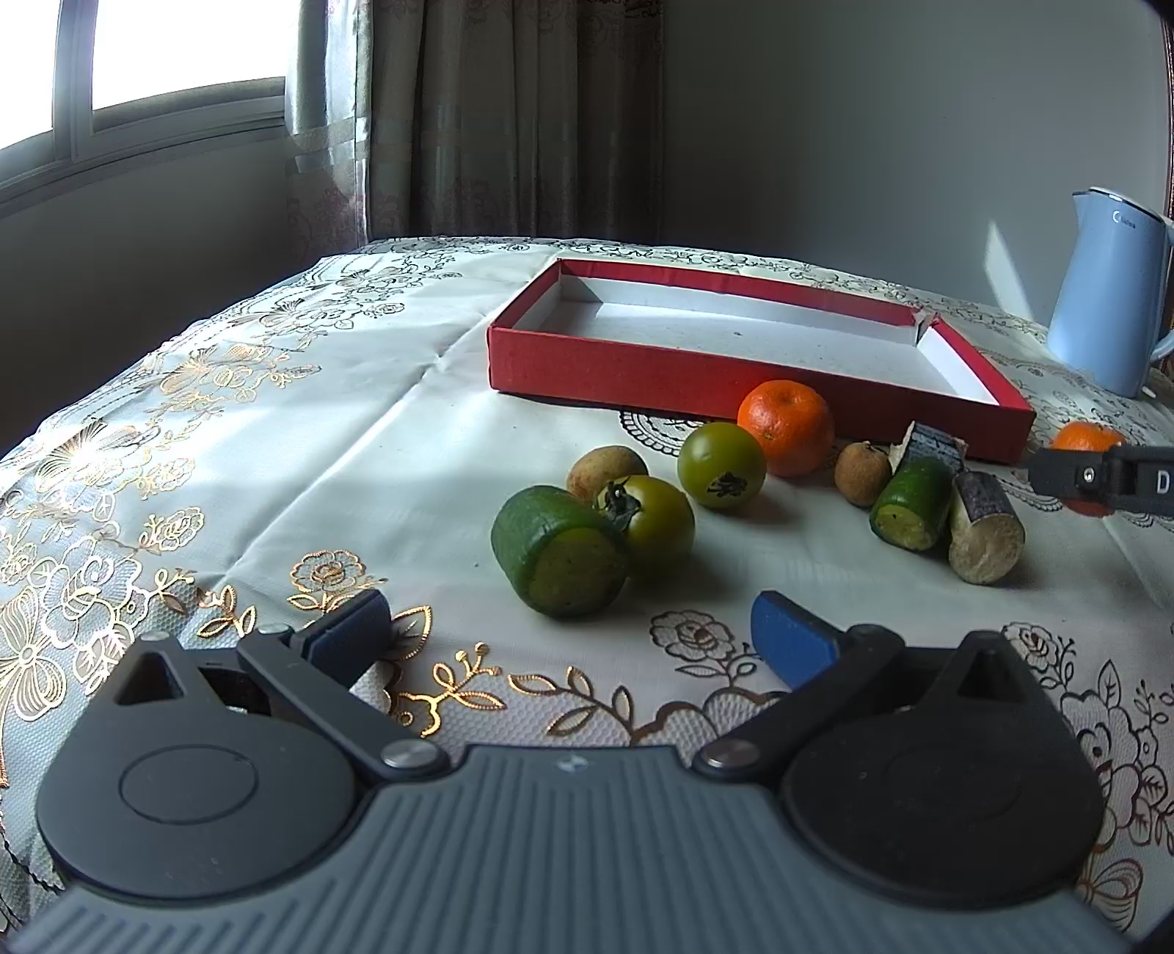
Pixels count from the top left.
Taking max over x of the image's centre point and the orange located at (789, 415), which would be picked, the object or the centre?
=> The object.
Sweeping your eyes across from the left edge, would the small brown fruit located at (862, 465) be seen before or after the midpoint?
=> After.
To move the small brown fruit located at (862, 465) farther from the middle of the picture, which way would it have to go, right or left?
=> Right.
